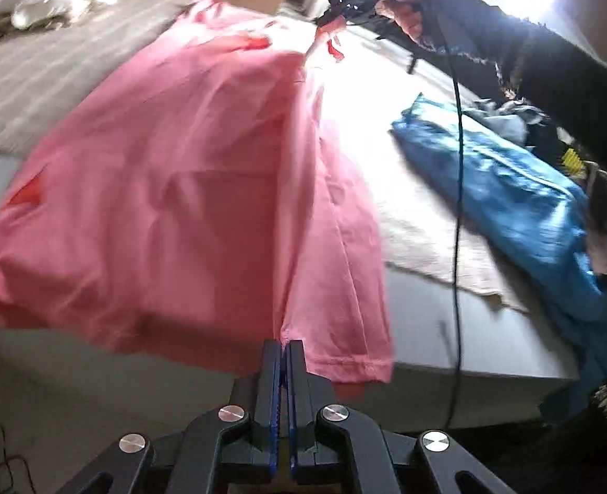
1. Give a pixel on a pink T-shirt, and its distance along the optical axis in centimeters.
(184, 183), 19.5 cm
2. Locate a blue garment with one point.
(523, 208)
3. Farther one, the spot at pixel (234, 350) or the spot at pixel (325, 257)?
spot at pixel (325, 257)
